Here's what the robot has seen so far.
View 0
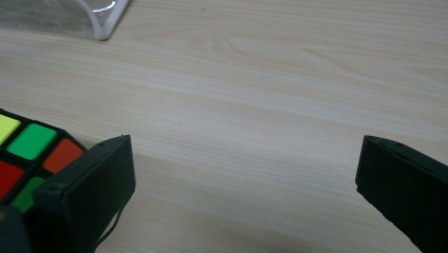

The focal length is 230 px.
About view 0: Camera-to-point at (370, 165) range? 80 mm.
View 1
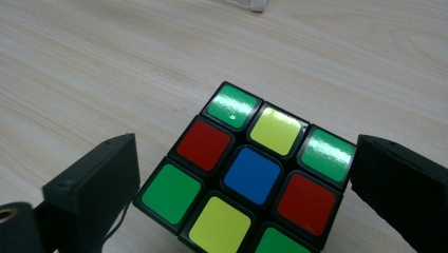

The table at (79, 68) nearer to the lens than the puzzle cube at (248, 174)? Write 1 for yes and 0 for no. 0
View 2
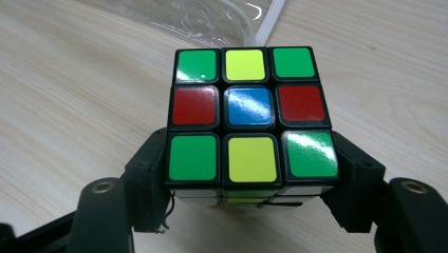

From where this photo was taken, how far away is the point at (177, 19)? 197 mm.
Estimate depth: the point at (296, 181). 65 mm.
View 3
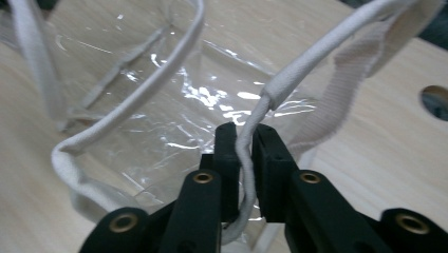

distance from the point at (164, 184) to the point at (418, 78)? 330 mm.
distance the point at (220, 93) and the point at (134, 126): 104 mm.
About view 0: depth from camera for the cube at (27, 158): 91 mm.
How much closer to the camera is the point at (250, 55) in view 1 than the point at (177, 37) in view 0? 44 mm.
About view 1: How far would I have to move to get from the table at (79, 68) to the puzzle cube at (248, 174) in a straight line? 160 mm.
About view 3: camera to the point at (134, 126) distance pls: 253 mm.
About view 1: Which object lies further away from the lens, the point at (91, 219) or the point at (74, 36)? The point at (74, 36).
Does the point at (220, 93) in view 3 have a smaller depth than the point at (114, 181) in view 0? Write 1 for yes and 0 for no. 0
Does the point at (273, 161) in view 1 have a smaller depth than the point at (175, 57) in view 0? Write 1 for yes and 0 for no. 1
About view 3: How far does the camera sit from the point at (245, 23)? 321 mm.
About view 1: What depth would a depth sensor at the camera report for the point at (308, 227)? 69 mm.
